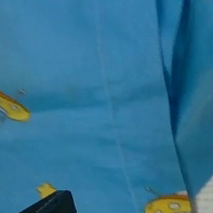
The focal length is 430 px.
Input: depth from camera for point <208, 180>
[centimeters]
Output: around 20.7 cm
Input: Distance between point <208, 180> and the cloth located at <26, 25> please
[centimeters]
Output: around 12.5 cm
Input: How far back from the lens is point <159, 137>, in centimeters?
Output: around 21.2 cm
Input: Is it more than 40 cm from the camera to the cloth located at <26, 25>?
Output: no
